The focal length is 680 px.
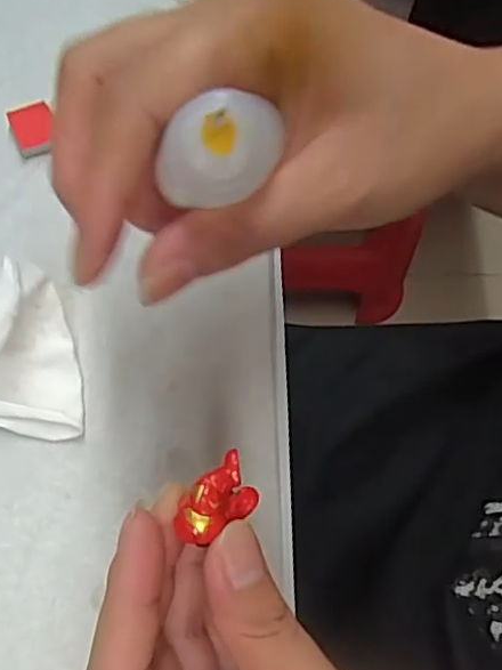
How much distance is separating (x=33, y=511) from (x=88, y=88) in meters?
0.130

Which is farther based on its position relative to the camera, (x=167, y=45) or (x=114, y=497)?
(x=114, y=497)

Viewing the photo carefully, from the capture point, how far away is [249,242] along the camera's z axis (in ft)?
0.561

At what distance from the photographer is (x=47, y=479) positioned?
223mm

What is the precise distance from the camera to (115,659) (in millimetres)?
137

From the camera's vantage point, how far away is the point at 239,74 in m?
0.160

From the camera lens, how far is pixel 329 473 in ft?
1.033

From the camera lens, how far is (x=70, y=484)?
0.223 metres

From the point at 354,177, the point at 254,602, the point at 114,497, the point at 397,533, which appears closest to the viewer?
the point at 254,602

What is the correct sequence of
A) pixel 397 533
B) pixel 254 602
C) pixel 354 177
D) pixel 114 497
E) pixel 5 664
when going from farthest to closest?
pixel 397 533 > pixel 114 497 > pixel 5 664 > pixel 354 177 > pixel 254 602

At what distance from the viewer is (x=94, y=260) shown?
0.539 ft

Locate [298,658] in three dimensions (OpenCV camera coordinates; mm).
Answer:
(11, 73, 147)

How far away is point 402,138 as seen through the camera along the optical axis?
175 mm

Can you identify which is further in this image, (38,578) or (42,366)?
(42,366)

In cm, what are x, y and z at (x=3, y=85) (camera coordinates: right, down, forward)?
(-10.8, -10.6, 30.7)

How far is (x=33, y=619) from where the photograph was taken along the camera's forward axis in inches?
7.91

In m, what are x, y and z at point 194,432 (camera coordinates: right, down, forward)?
(-0.020, 0.034, 0.236)

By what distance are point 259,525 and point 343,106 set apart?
0.128 meters

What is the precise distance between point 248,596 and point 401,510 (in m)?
0.166

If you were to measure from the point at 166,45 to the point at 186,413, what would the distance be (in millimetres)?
118

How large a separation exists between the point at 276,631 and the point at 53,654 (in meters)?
0.089

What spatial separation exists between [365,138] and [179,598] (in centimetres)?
12.1
